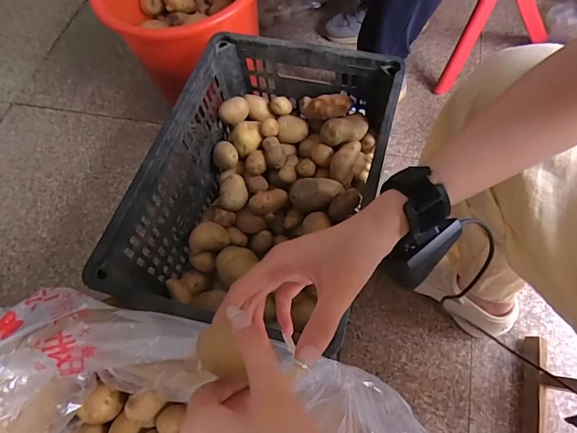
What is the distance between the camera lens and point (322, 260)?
0.877ft

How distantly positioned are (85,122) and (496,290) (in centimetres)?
99.0

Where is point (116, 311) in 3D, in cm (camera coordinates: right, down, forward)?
(-18.7, 10.4, 43.2)

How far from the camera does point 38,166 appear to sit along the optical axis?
0.957 metres

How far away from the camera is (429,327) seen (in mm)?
717

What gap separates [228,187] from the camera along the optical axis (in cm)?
72.8

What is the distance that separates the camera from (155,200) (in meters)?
0.613

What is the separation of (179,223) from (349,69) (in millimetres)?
394

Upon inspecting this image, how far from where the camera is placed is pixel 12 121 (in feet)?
3.369

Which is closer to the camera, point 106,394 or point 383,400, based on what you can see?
point 383,400

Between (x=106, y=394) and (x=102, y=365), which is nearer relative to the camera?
(x=102, y=365)

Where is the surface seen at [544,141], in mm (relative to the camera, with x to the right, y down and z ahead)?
(189, -56, 287)

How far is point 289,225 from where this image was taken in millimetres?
752

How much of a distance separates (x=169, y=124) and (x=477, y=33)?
0.705 meters

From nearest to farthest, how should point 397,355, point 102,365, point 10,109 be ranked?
point 102,365
point 397,355
point 10,109

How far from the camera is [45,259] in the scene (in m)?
0.842

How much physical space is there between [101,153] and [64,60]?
15.19 inches

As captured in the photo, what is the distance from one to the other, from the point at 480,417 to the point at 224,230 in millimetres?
542

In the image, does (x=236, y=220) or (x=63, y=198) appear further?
(x=63, y=198)

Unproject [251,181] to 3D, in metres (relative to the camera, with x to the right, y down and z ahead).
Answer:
(-0.070, -0.067, 0.750)

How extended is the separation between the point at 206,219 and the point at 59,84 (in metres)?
0.670

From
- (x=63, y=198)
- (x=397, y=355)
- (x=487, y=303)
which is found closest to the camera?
(x=487, y=303)

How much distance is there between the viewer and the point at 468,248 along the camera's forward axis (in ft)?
1.755
